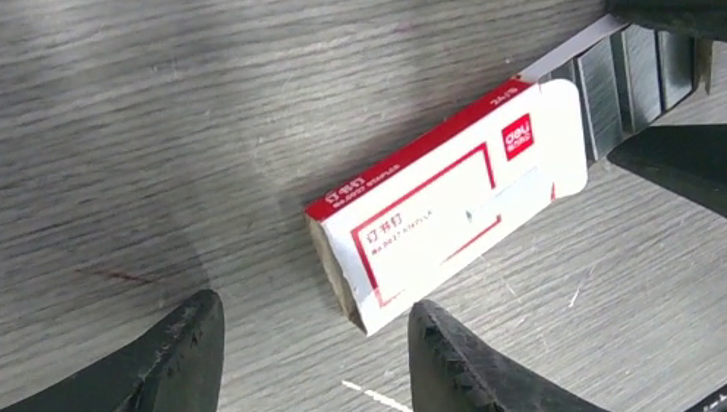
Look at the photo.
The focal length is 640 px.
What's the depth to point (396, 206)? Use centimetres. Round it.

15 centimetres

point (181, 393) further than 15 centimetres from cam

no

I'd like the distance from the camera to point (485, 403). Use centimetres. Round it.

8 centimetres

